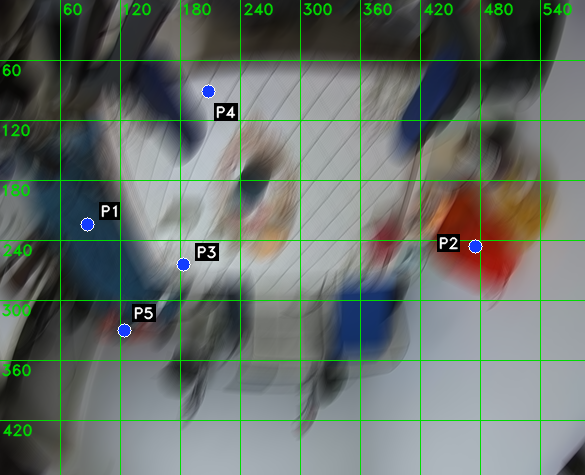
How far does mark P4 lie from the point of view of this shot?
451 mm
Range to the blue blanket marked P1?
1053 mm
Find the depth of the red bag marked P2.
541 mm
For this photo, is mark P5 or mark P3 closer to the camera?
Mark P3
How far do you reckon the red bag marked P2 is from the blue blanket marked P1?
1758 mm
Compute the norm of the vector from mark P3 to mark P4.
576 mm
